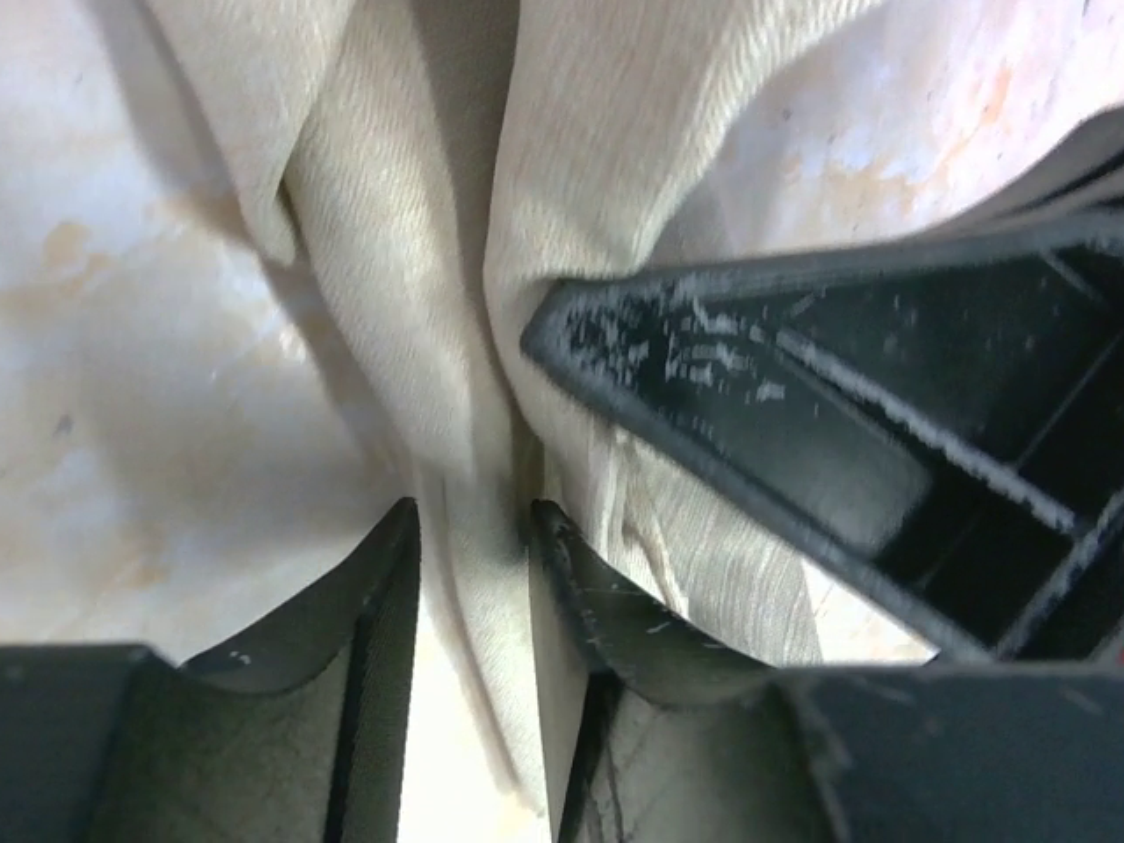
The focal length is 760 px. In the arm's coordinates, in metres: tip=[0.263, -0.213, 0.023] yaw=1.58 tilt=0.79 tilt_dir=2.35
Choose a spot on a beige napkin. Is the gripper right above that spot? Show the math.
Beige napkin: pixel (469, 144)
Spot straight below the gripper: (459, 510)
Gap right in the image ≈ 0.002 m
Gap up in the image ≈ 0.070 m
Image right, in the arm's axes = (cos(yaw), sin(yaw)) = (cos(1.58), sin(1.58)) = (-0.009, 1.000)
Image up, in the arm's axes = (-sin(yaw), cos(yaw)) = (-1.000, -0.009)
Move = gap right · image right + gap up · image up = 0.002 · (-0.009, 1.000) + 0.070 · (-1.000, -0.009) = (-0.070, 0.001) m
New position = tip + move = (0.263, -0.213) + (-0.070, 0.001) = (0.193, -0.212) m
Distance to move = √((-0.070)² + 0.001²) = 0.070 m
Lined up (within 0.02 m)? 0.070 ≥ 0.02, so no
